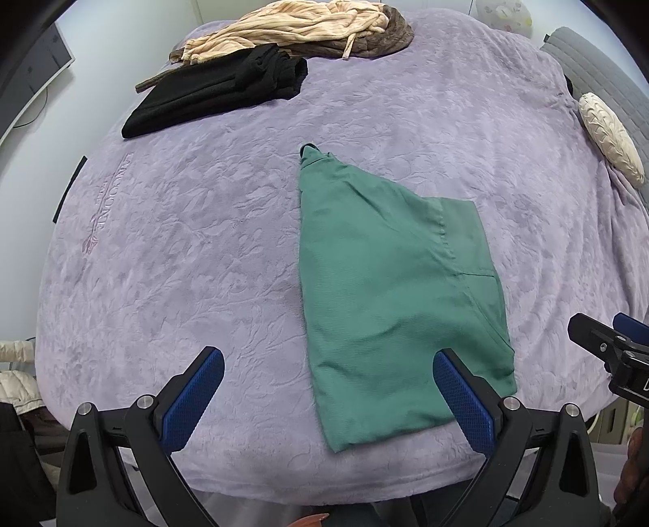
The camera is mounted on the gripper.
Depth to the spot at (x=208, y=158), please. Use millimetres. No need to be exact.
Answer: Approximately 407 mm.
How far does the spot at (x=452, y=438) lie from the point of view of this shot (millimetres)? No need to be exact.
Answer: Approximately 244 mm.
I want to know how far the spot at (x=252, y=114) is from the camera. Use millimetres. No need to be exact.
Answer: Approximately 442 mm.
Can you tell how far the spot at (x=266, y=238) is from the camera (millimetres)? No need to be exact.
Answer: Approximately 349 mm.
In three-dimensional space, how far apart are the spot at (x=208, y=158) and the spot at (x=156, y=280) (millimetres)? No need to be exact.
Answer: Approximately 244 mm.
